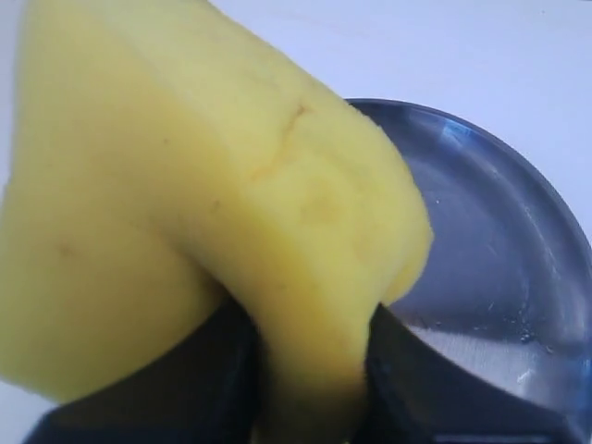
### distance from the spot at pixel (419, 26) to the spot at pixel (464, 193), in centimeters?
14.6

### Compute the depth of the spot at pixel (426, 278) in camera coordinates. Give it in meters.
0.230

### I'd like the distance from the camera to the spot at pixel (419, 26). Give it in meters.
0.328

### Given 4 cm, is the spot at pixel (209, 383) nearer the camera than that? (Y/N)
N

